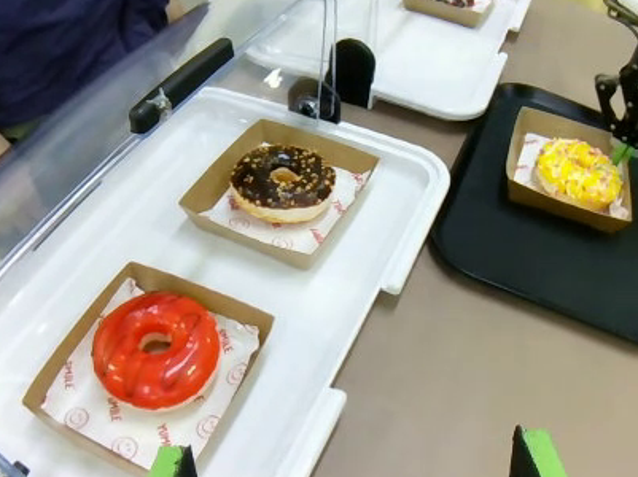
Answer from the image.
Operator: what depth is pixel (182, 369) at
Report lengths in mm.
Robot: 377 millimetres
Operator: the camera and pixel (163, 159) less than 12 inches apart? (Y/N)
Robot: N
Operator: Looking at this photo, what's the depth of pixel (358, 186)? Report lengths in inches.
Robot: 21.3 inches
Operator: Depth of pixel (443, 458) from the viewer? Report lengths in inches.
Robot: 14.9 inches
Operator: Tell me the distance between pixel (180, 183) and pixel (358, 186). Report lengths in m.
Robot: 0.172 metres
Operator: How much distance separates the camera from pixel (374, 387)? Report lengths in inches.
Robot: 16.4 inches
